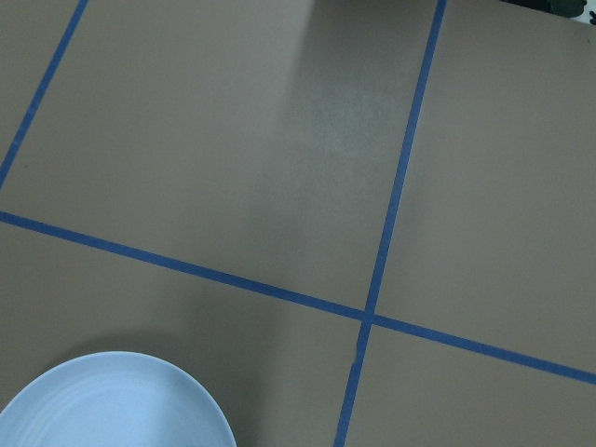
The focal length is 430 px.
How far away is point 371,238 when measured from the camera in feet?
1.439

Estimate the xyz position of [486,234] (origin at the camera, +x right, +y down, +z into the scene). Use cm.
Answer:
(19.4, 1.3, 44.3)

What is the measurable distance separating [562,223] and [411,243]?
0.162 meters

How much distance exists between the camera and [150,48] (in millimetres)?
474

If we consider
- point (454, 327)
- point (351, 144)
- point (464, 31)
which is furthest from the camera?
point (464, 31)

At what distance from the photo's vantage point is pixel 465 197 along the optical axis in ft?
1.475

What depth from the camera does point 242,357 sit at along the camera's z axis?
0.413 meters

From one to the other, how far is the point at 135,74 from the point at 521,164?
0.427 meters

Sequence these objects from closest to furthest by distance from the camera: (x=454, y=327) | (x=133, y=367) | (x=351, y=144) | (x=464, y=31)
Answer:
(x=133, y=367) → (x=454, y=327) → (x=351, y=144) → (x=464, y=31)

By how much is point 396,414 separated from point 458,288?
13.7 cm

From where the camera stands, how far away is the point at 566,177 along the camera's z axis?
18.00 inches

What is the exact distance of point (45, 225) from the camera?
433 mm

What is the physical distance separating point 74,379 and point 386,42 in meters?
0.467

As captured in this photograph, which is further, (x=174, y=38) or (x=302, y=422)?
(x=174, y=38)

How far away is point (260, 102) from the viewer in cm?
46.4

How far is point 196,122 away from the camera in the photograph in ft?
1.504

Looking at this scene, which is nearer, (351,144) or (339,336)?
(339,336)

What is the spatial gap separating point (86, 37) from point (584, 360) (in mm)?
622

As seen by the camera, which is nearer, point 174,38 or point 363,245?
point 363,245

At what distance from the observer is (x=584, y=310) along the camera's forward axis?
43.2 centimetres

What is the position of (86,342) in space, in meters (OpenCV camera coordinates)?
(-0.203, 0.115, 0.411)

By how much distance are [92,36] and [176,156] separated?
0.564 ft

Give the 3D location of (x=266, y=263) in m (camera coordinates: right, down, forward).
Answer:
(-0.031, 0.041, 0.431)
